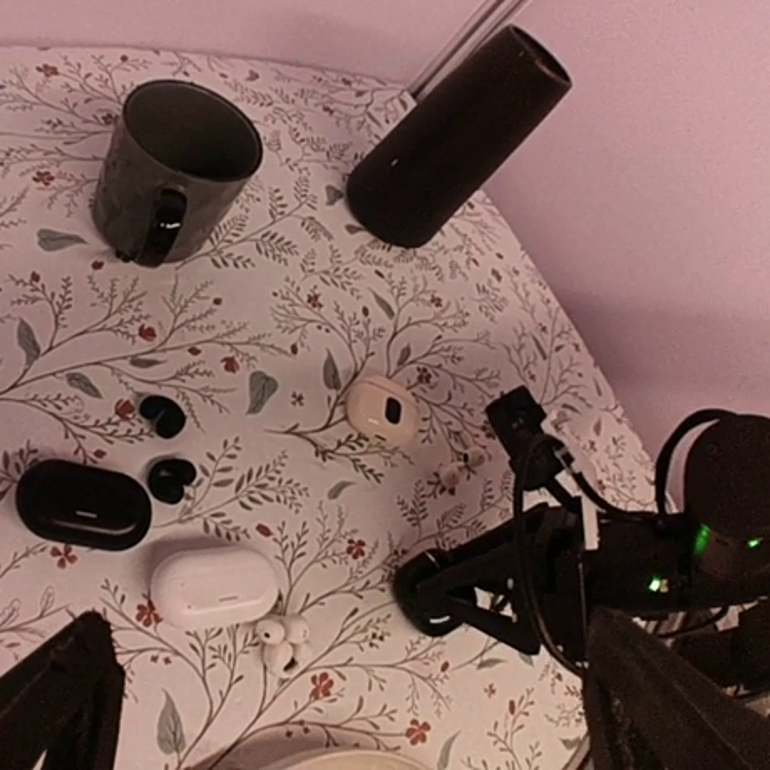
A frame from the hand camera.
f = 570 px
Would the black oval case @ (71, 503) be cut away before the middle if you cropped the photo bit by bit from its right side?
no
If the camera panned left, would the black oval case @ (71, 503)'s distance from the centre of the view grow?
no
